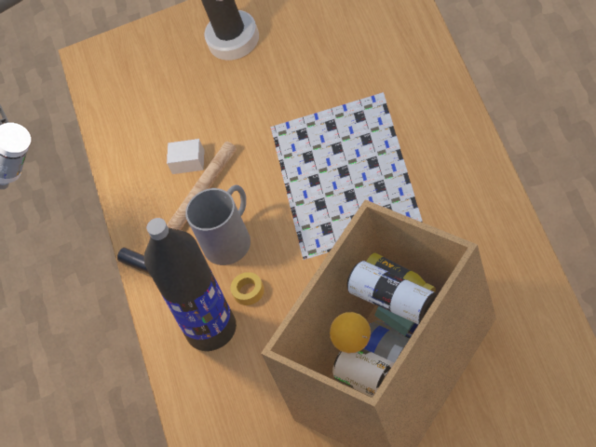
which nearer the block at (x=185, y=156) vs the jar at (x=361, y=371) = jar
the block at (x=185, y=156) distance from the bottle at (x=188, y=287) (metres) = 0.41
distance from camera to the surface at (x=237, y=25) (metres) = 3.08
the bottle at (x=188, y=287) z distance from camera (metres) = 2.62
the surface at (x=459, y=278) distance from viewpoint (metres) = 2.50
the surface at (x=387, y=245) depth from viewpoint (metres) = 2.67
